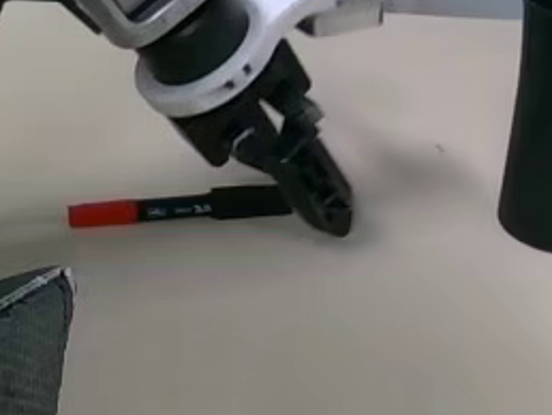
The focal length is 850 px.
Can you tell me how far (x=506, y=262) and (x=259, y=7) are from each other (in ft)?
0.536

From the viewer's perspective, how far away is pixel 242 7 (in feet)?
1.145

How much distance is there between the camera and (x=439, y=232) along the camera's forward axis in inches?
16.38

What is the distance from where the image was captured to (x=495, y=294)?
0.372 m

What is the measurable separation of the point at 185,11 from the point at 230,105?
0.051 m

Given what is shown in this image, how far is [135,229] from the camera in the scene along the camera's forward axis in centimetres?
39.6

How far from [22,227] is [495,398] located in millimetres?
223

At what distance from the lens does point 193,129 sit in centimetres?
36.9

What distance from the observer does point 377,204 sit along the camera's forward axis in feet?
1.431

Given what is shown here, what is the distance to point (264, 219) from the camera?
413mm

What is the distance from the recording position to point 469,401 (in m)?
0.307

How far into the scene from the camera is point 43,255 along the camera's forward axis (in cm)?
37.1

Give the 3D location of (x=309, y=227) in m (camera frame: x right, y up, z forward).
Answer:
(0.016, -0.010, 0.411)

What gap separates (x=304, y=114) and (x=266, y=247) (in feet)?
0.208

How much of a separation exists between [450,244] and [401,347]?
9.0 centimetres

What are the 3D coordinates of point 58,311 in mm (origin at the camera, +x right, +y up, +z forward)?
(-25, -12, 96)

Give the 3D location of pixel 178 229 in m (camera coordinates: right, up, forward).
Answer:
(-0.045, -0.011, 0.399)
